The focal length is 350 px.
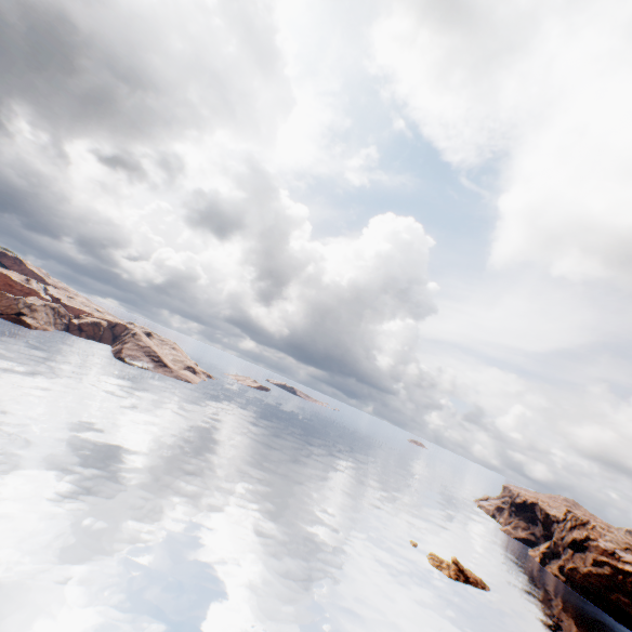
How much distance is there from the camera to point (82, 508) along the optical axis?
36.4 metres

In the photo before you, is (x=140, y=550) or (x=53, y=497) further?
(x=53, y=497)

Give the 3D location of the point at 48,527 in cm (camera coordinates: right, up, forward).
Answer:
(-2391, -1889, 3188)

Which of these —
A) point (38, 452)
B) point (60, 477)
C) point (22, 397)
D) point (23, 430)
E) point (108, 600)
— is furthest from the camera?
point (22, 397)

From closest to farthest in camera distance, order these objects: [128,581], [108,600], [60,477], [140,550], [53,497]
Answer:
[108,600], [128,581], [140,550], [53,497], [60,477]

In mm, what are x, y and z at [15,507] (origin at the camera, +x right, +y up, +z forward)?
(-27528, -17510, 32717)

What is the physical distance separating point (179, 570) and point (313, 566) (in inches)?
694

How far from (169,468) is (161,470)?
1.86 metres

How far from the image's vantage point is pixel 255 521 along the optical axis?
161 ft

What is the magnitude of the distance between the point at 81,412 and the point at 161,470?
20.6 m

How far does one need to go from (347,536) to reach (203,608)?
32.0 m

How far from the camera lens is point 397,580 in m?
49.1

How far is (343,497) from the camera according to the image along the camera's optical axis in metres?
75.2

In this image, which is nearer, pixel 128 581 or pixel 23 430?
pixel 128 581

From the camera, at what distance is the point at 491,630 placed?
46.6 metres

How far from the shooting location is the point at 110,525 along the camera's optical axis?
35639 mm

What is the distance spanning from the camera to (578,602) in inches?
2834

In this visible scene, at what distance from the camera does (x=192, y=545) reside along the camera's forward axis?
3784cm

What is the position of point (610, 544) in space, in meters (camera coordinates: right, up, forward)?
(63.30, -49.05, 74.99)

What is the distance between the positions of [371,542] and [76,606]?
148 ft

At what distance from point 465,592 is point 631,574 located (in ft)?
137

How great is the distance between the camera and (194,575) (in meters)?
33.7

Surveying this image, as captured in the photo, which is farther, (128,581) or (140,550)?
(140,550)
